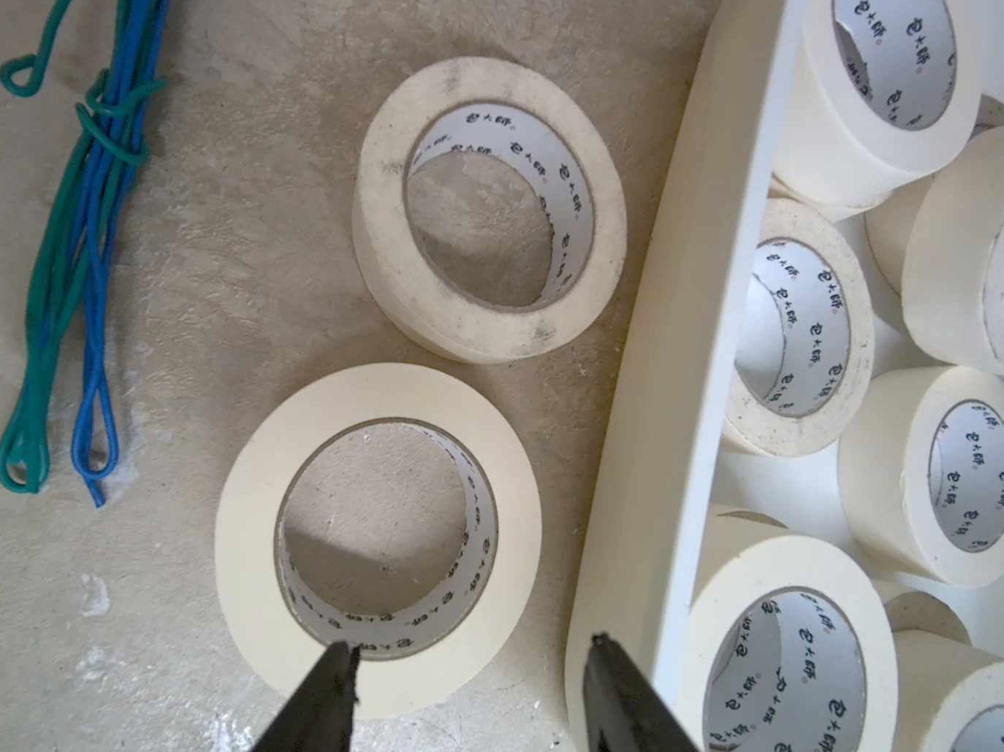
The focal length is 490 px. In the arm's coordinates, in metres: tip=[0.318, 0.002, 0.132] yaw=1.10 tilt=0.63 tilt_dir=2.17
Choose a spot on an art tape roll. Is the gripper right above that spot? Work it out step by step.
Art tape roll: pixel (429, 646)
Where the gripper would land: (386, 542)
Error right in the picture ≈ 0.010 m
Error up in the picture ≈ -0.029 m
Picture right, in the arm's axes = (cos(yaw), sin(yaw)) = (cos(1.10), sin(1.10)) = (0.454, 0.891)
Picture up, in the arm's axes = (-sin(yaw), cos(yaw)) = (-0.891, 0.454)
Move = error right × picture right + error up × picture up = 0.010 × (0.454, 0.891) + (-0.029) × (-0.891, 0.454) = (0.030, -0.004) m
Goal = tip + move = (0.318, 0.002) + (0.030, -0.004) = (0.348, -0.002) m
Length of the move = √(0.030² + (-0.004)²) = 0.030 m
Lined up (within 0.02 m)? 0.030 ≥ 0.02, so no
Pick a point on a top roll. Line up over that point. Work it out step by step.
Top roll: pixel (887, 86)
Where the gripper would land: (386, 542)
Error right in the picture ≈ 0.245 m
Error up in the picture ≈ 0.208 m
Picture right, in the arm's axes = (cos(yaw), sin(yaw)) = (cos(1.10), sin(1.10)) = (0.454, 0.891)
Picture up, in the arm's axes = (-sin(yaw), cos(yaw)) = (-0.891, 0.454)
Move = error right × picture right + error up × picture up = 0.245 × (0.454, 0.891) + 0.208 × (-0.891, 0.454) = (-0.074, 0.313) m
Goal = tip + move = (0.318, 0.002) + (-0.074, 0.313) = (0.244, 0.315) m
Length of the move = √((-0.074)² + 0.313²) = 0.322 m
Lined up before moving (within 0.02 m)? 0.322 ≥ 0.02, so no
